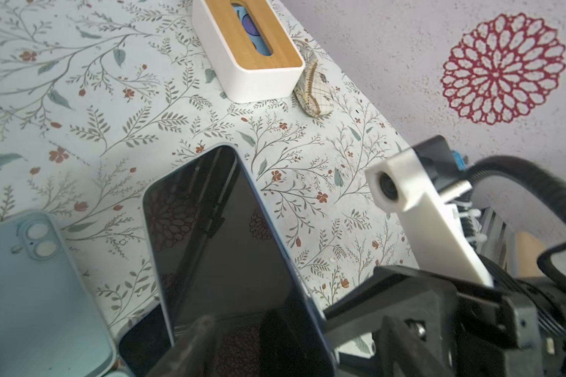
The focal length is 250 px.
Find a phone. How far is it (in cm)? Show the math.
Location: (222, 263)
Endpoints: (165, 320), (292, 267)
Apparent size = sqrt((292 - 165)^2 + (320 - 267)^2) = 138 px
Actual size ≈ 8.5 cm
Depth = focal length * actual size / apparent size = 250 * 8.5 / 138 = 15.4 cm
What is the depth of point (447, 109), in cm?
52.4
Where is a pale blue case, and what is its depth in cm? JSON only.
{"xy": [35, 342], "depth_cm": 20.7}
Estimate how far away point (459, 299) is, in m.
0.138
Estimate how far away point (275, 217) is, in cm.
34.1
